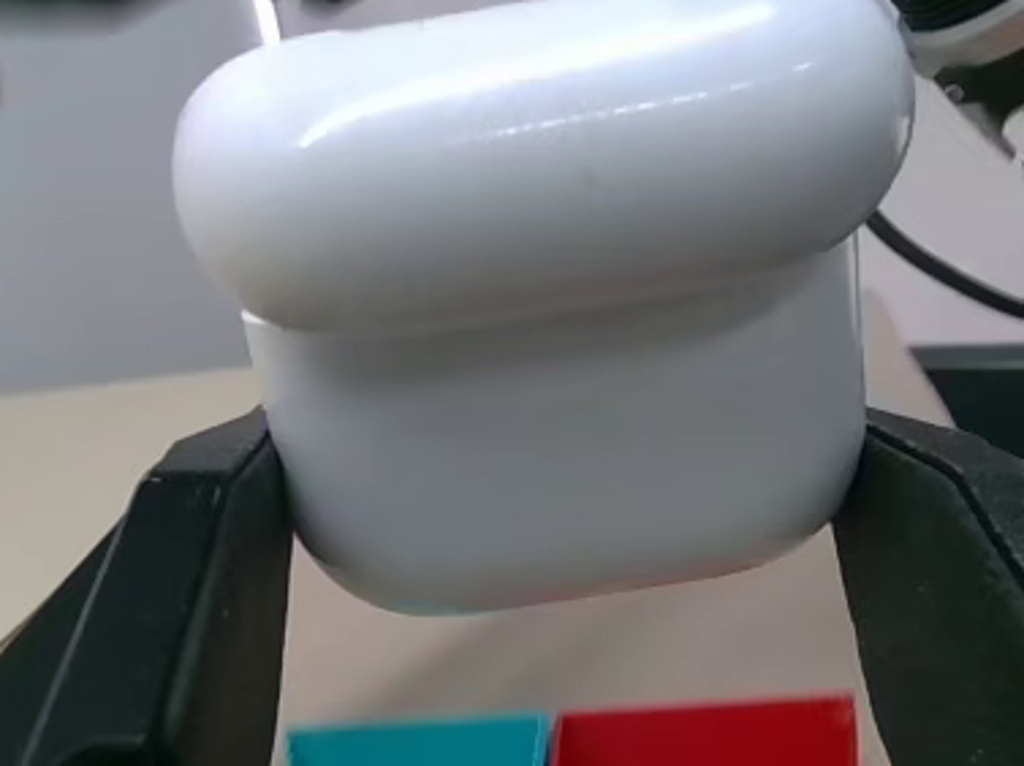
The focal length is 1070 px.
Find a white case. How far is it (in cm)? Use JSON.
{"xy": [531, 248], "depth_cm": 7.2}
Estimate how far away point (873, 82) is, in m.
0.07
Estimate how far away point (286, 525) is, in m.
0.09
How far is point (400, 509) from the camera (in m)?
0.09
